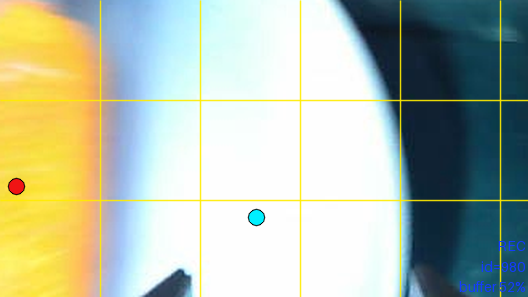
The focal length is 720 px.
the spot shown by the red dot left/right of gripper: left
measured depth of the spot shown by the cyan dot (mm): 224
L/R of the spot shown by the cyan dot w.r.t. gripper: left
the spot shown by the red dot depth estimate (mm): 217
